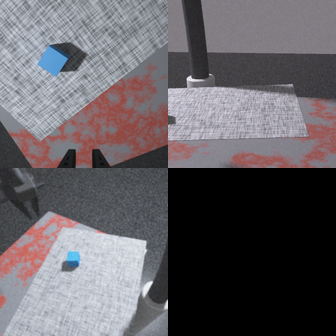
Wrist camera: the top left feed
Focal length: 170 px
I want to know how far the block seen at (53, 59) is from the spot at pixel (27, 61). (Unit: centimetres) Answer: About 7.4 cm
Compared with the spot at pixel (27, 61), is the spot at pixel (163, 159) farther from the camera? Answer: Yep
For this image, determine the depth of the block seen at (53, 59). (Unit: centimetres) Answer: About 30.2 cm
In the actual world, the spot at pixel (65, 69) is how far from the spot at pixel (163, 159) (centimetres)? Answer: About 134.4 cm
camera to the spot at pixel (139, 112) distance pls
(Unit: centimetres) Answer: About 37.9 cm
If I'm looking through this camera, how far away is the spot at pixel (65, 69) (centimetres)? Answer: About 34.9 cm
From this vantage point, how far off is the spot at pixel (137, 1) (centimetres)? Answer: About 31.3 cm
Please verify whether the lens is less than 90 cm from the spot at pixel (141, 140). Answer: Yep
